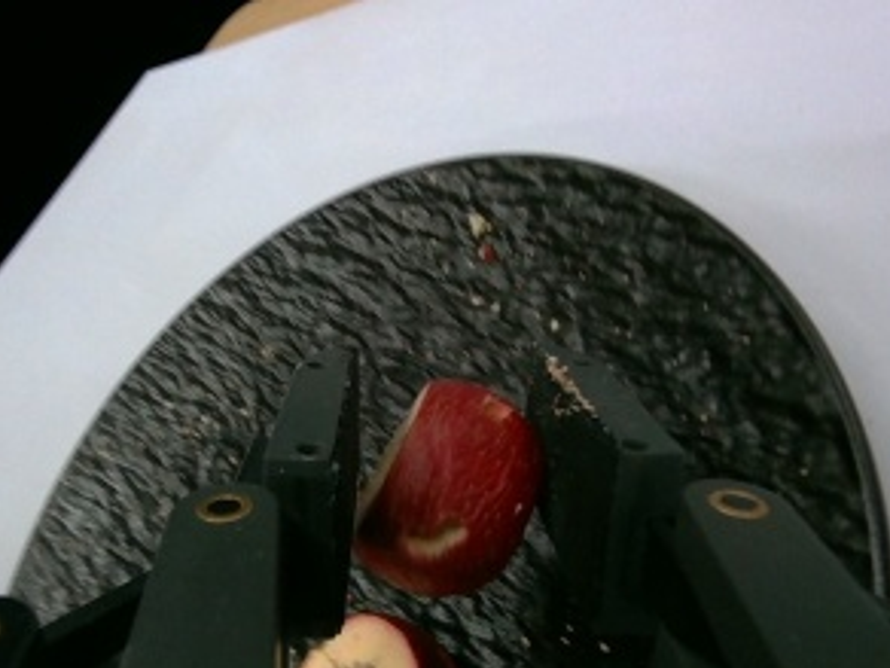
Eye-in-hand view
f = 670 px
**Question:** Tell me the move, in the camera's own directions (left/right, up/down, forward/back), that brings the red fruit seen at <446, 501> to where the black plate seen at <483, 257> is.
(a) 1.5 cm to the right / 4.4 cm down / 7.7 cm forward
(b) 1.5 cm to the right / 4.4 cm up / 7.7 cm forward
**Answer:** b

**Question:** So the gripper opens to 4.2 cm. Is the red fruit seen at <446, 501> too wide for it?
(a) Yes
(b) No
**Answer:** b

